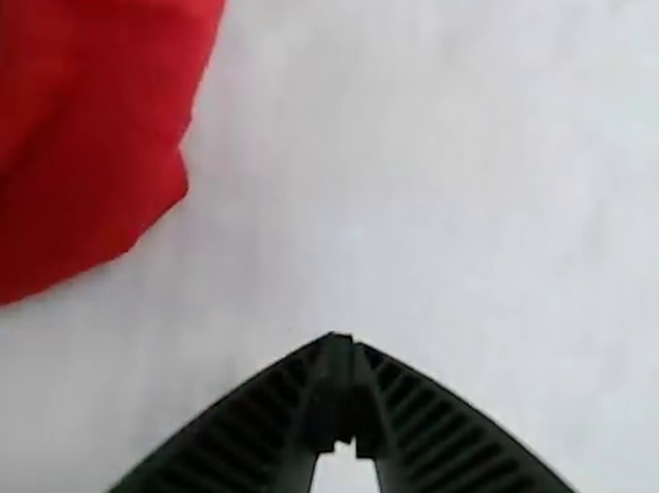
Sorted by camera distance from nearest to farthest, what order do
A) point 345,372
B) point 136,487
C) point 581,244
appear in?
point 136,487, point 345,372, point 581,244

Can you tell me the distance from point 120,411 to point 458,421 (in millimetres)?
85

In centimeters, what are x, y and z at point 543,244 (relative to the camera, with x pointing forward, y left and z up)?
(14.8, -4.4, 0.0)

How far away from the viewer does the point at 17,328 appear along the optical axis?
162mm

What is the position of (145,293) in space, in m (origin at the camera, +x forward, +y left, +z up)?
(0.159, 0.038, -0.010)

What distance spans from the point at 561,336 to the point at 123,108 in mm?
94

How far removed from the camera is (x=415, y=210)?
0.151m

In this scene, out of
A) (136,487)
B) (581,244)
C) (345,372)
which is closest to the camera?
(136,487)

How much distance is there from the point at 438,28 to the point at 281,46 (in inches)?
1.27

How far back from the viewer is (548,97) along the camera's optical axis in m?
0.147

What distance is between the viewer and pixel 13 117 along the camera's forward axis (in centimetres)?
12.5

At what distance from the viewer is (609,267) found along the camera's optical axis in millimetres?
147

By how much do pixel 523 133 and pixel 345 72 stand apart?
0.038 meters

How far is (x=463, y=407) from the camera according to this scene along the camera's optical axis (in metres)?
0.107

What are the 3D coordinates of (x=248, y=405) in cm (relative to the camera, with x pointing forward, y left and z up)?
(10.8, 1.2, -2.3)

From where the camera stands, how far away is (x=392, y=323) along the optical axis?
153 mm

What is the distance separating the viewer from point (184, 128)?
0.445ft

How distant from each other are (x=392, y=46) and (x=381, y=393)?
2.92 inches

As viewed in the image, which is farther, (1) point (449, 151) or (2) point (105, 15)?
(1) point (449, 151)

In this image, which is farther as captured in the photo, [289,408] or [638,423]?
[638,423]

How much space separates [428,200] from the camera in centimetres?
15.1

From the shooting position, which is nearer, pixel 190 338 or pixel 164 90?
pixel 164 90
